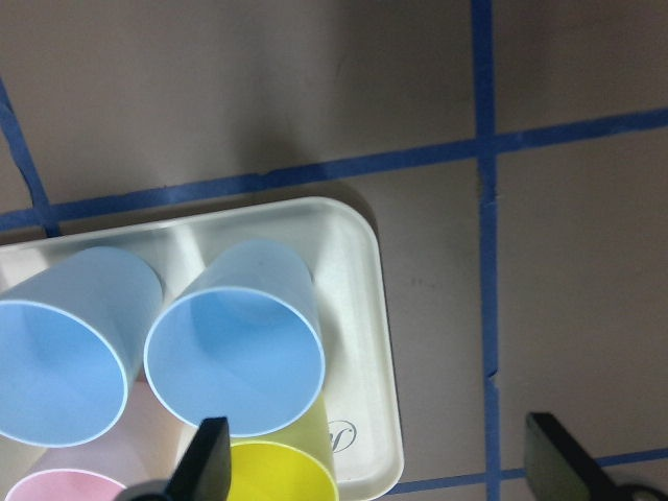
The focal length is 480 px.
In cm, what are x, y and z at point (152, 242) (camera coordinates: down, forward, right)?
(-0.4, 27.9, -10.7)

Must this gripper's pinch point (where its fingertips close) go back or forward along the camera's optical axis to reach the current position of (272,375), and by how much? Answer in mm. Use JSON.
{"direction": "forward", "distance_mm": 86}

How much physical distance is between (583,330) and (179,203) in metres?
0.26

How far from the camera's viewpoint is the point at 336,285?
0.29 m

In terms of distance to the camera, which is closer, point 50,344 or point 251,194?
point 50,344

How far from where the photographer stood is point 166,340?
226 millimetres

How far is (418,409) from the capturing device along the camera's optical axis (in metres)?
0.34

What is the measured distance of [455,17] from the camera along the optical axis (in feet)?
0.79

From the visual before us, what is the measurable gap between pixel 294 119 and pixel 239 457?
179 mm

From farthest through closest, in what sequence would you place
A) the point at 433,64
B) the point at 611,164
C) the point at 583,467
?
the point at 611,164, the point at 433,64, the point at 583,467

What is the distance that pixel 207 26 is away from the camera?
0.24 metres

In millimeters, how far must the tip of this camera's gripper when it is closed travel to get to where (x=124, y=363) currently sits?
125

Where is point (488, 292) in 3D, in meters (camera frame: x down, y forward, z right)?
(0.026, 0.296, 0.092)

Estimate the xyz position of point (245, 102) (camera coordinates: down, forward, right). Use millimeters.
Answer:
(-78, 256, -49)

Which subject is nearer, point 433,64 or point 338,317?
point 433,64

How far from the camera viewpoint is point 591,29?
24.4cm

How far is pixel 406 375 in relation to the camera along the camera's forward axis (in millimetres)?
325

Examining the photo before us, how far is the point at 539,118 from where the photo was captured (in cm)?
26.1

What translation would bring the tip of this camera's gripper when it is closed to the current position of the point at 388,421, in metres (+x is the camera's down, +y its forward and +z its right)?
(0.057, 0.164, 0.022)

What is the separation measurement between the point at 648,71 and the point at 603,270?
0.12 metres

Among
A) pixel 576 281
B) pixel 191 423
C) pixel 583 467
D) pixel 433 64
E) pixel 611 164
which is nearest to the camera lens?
pixel 583 467

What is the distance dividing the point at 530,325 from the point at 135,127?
0.865 ft

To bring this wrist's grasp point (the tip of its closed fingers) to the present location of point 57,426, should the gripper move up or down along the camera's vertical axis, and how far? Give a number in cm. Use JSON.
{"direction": "down", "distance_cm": 2.5}

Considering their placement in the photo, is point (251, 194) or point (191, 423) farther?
point (251, 194)

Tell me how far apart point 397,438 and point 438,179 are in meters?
0.17

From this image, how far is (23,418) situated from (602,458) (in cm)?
37.3

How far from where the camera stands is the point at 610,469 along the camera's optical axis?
356mm
